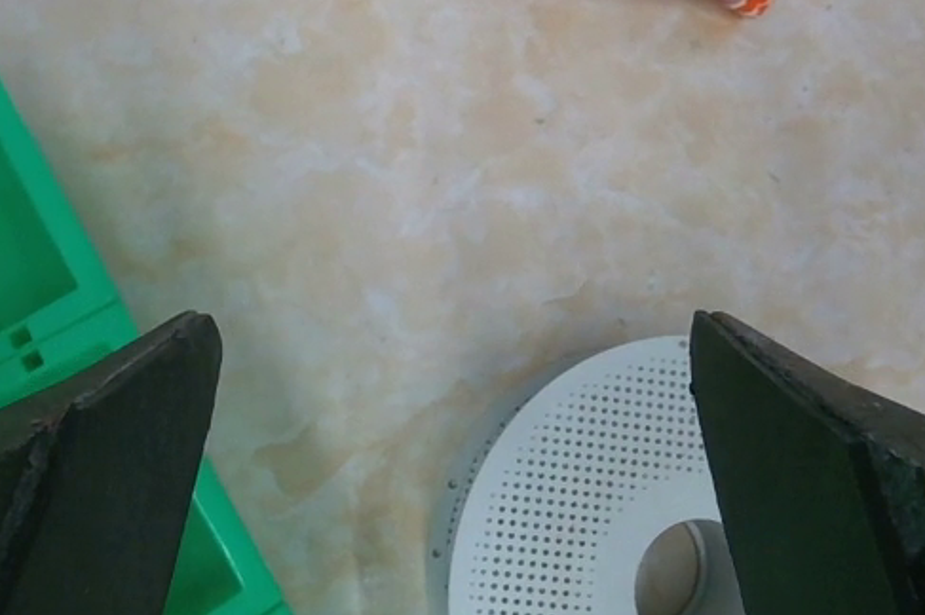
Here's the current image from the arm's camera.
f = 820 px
**Question:** Does the spool at (584, 579) lie left or right of the jaws?
**Answer:** right

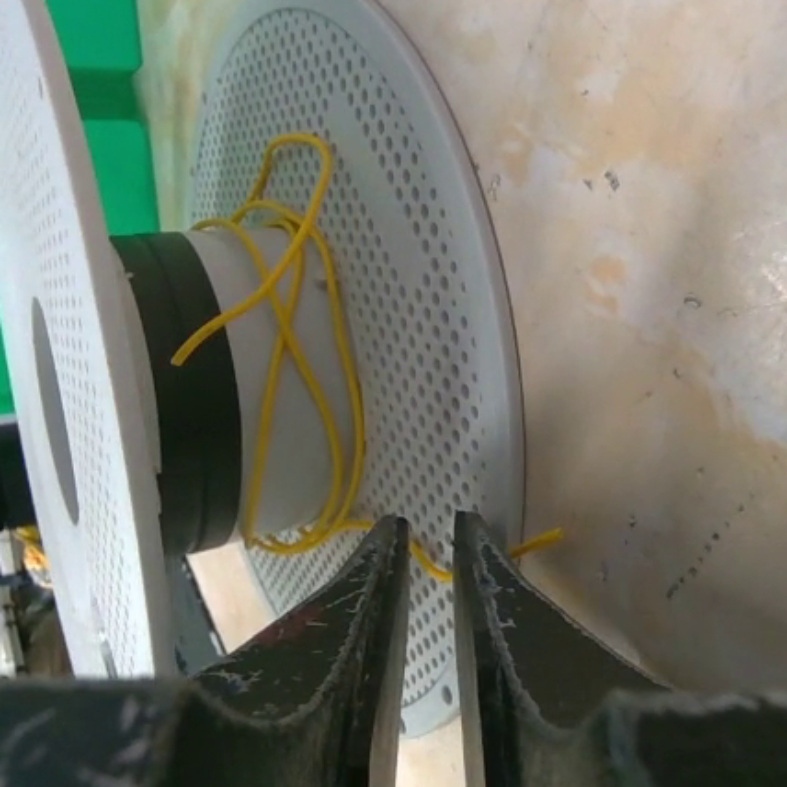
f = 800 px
**Question:** Does the grey perforated spool at (319, 72) lie left or right of the jaws?
**Answer:** left

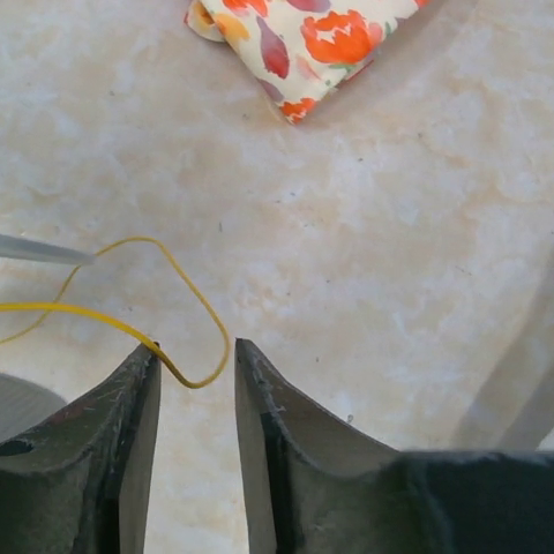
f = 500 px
**Question:** Does the floral cloth at (302, 40) lie left or right of the jaws?
**Answer:** right

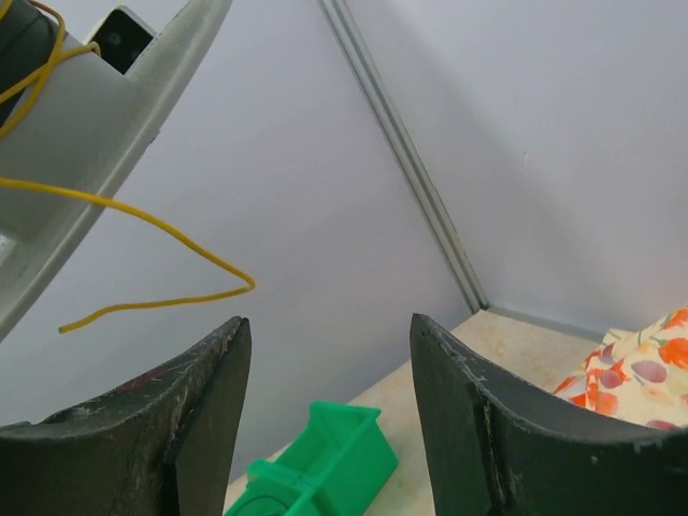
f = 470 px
**Question:** Does the floral cloth at (676, 373) lie left or right of the jaws?
**Answer:** right

